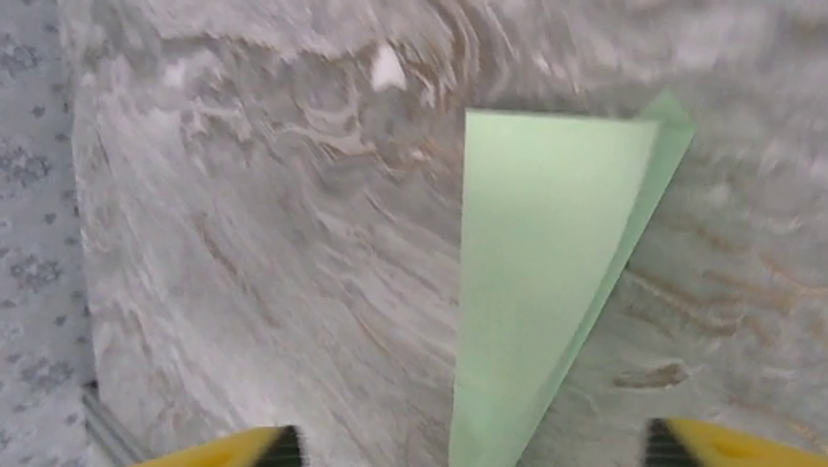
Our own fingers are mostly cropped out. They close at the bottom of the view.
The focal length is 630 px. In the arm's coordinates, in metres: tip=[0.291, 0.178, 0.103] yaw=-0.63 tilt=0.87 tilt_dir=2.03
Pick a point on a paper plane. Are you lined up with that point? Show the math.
Paper plane: pixel (546, 262)
Spot straight below the gripper: (741, 329)
Gap right in the picture ~ -0.060 m
Gap up in the picture ~ 0.012 m
Picture right, in the arm's axes = (cos(yaw), sin(yaw)) = (cos(-0.63), sin(-0.63)) = (0.808, -0.589)
Picture up, in the arm's axes = (-sin(yaw), cos(yaw)) = (0.589, 0.808)
Move = gap right * picture right + gap up * picture up = -0.060 * (0.808, -0.589) + 0.012 * (0.589, 0.808) = (-0.041, 0.045) m
Target = tip + move = (0.291, 0.178) + (-0.041, 0.045) = (0.250, 0.223) m
Distance to move = sqrt((-0.041)**2 + 0.045**2) = 0.061 m
Lined up (within 0.02 m)? 0.061 >= 0.02, so no
